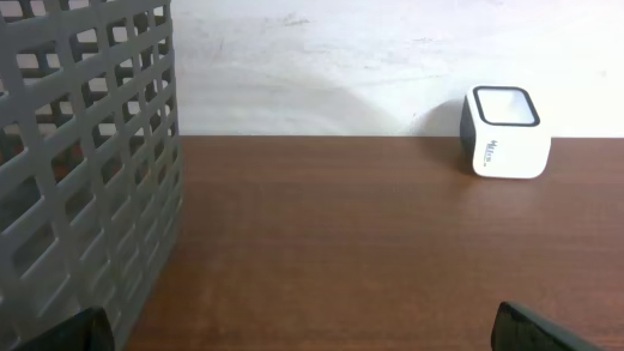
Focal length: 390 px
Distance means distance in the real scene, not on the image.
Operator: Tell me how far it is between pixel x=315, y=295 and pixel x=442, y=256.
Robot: approx. 13.3 cm
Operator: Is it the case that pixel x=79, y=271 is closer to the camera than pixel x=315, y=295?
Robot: yep
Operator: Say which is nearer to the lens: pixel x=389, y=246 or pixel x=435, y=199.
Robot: pixel x=389, y=246
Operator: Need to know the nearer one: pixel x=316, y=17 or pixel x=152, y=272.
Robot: pixel x=152, y=272
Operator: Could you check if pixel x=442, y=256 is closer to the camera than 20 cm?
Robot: nope
